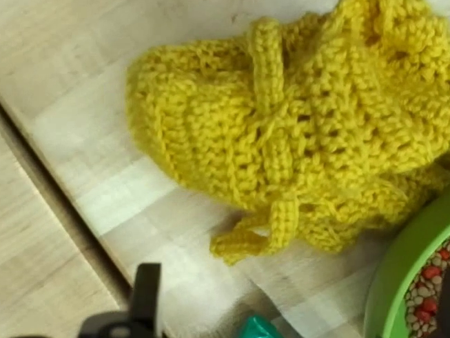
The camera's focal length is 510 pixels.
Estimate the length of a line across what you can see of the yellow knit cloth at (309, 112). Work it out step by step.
Actual span ≈ 12.2 cm
Edge pixels: (282, 25), (350, 243)
Apparent span = √((350 − 282)² + (243 − 25)²) = 228 px
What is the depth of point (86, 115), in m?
0.295
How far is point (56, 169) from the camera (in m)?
0.303
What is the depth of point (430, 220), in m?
0.246
